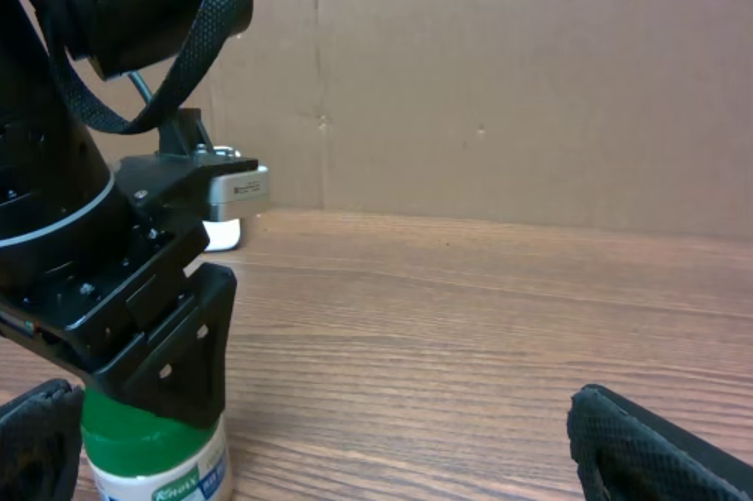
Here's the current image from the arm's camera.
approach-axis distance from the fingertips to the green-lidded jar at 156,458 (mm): 82
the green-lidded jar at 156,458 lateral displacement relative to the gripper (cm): left: 8.2
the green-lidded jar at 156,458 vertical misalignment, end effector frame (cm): down: 11.2
